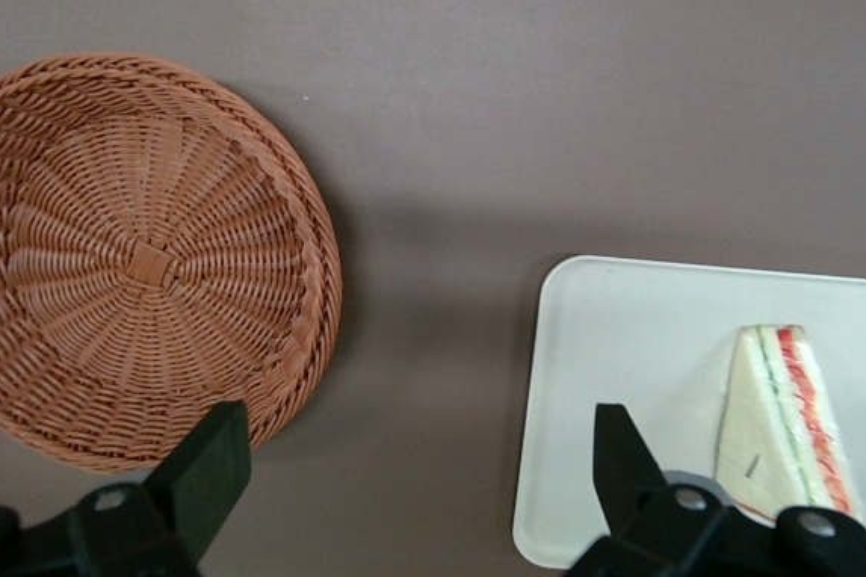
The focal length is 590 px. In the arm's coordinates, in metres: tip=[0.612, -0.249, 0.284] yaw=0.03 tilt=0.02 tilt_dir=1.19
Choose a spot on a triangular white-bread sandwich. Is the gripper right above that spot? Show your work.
Triangular white-bread sandwich: at (779, 447)
Going straight down, the gripper lands at: (448, 237)
Error right in the picture ~ 0.226 m
Error up in the picture ~ -0.140 m
Picture right, in the arm's axes = (cos(yaw), sin(yaw)) = (cos(0.03), sin(0.03)) = (1.000, 0.030)
Picture up, in the arm's axes = (-sin(yaw), cos(yaw)) = (-0.030, 1.000)
Move = error right * picture right + error up * picture up = 0.226 * (1.000, 0.030) + (-0.140) * (-0.030, 1.000) = (0.230, -0.133) m
Target = tip + move = (0.612, -0.249) + (0.230, -0.133) = (0.842, -0.382) m
Length of the move = sqrt(0.230**2 + (-0.133)**2) = 0.266 m
Lined up (within 0.02 m)? 0.266 >= 0.02, so no
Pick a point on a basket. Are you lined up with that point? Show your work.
Basket: at (160, 271)
Going straight down, the gripper lands at: (448, 237)
Error right in the picture ~ -0.213 m
Error up in the picture ~ -0.020 m
Picture right, in the arm's axes = (cos(yaw), sin(yaw)) = (cos(0.03), sin(0.03)) = (1.000, 0.030)
Picture up, in the arm's axes = (-sin(yaw), cos(yaw)) = (-0.030, 1.000)
Move = error right * picture right + error up * picture up = -0.213 * (1.000, 0.030) + (-0.020) * (-0.030, 1.000) = (-0.212, -0.026) m
Target = tip + move = (0.612, -0.249) + (-0.212, -0.026) = (0.400, -0.275) m
Length of the move = sqrt((-0.212)**2 + (-0.026)**2) = 0.214 m
Lined up (within 0.02 m)? 0.214 >= 0.02, so no
